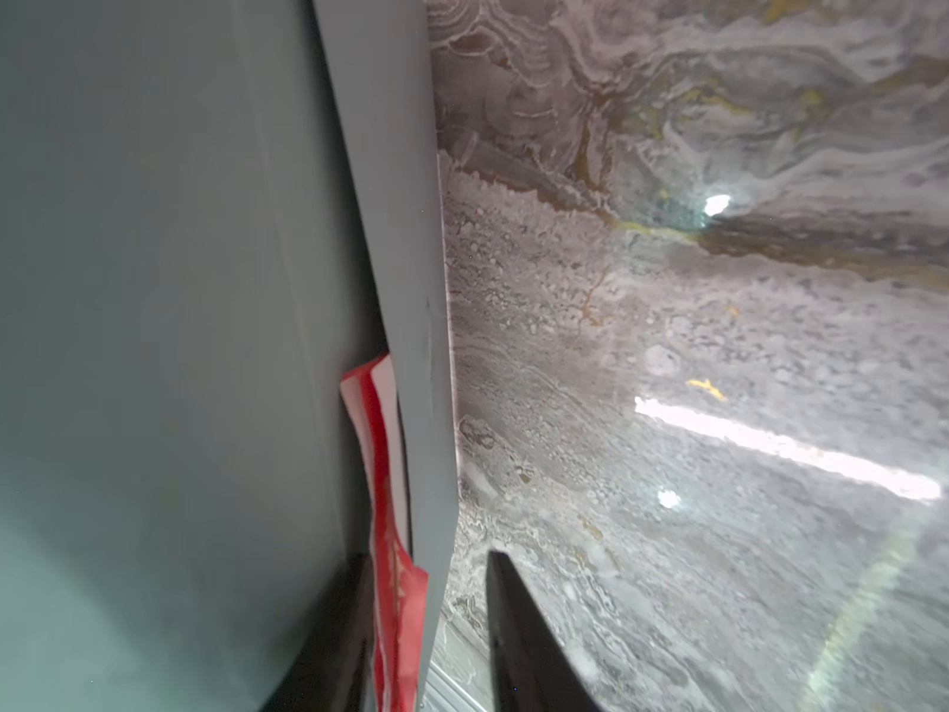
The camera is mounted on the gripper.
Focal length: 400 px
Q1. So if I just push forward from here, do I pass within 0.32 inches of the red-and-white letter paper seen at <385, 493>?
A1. no

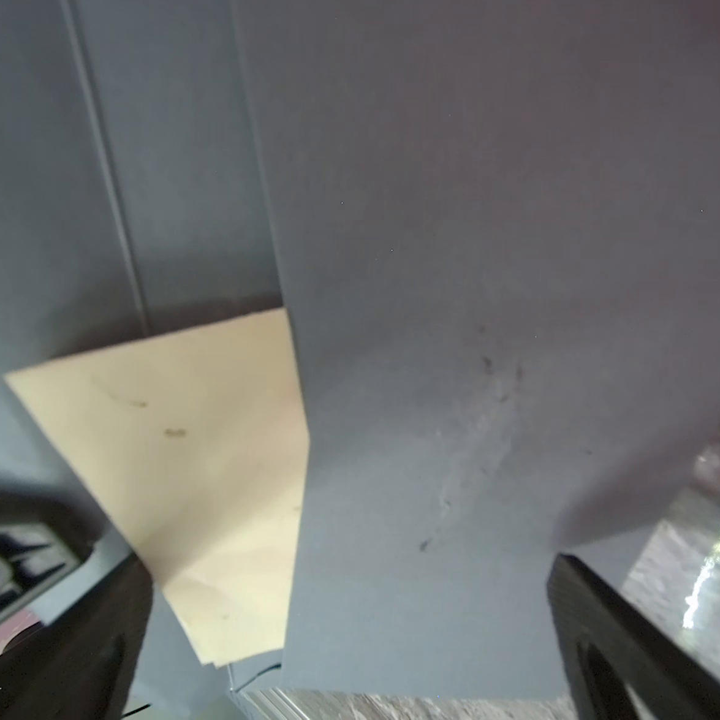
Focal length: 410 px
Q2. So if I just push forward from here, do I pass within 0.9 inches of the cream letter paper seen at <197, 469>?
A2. no

